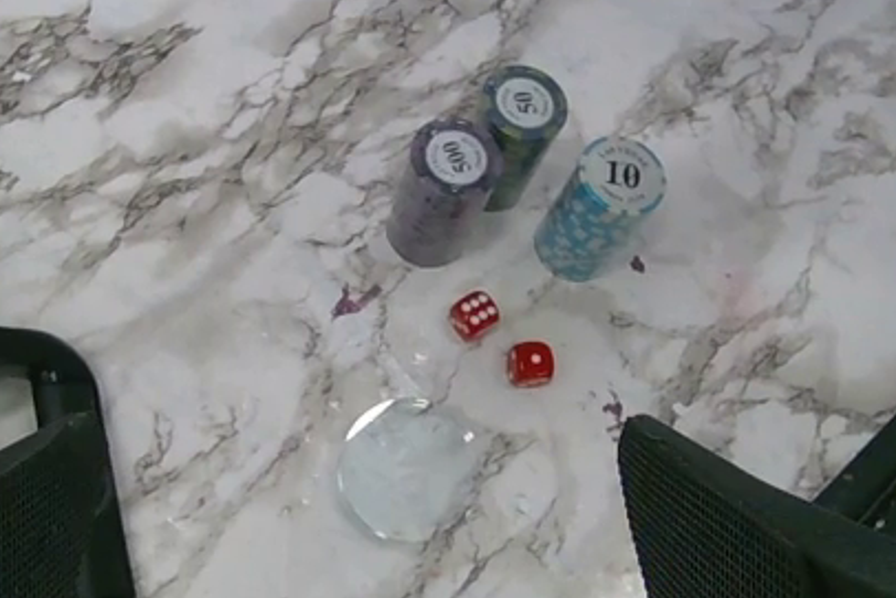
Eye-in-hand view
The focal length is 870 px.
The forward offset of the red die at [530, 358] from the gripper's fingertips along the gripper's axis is 0.160 m.
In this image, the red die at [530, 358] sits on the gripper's right.
